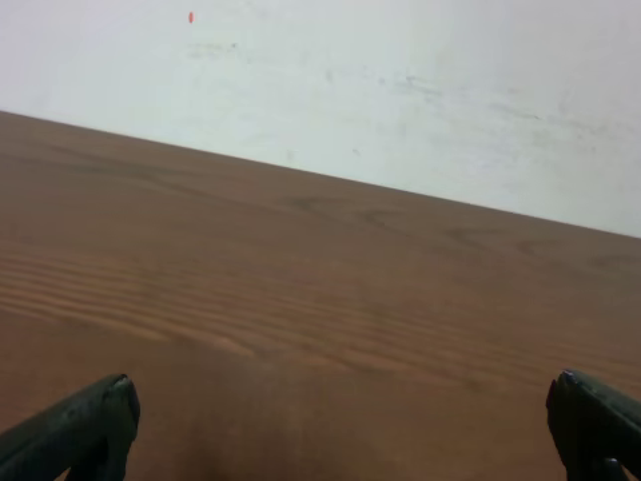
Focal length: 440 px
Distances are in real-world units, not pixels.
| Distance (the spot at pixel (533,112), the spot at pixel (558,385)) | 54.1 cm |
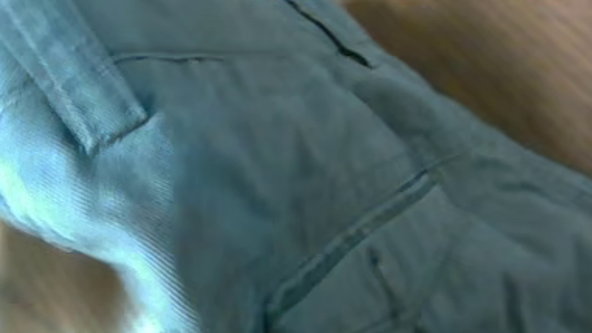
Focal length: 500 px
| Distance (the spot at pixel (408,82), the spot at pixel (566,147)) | 7.8 cm |
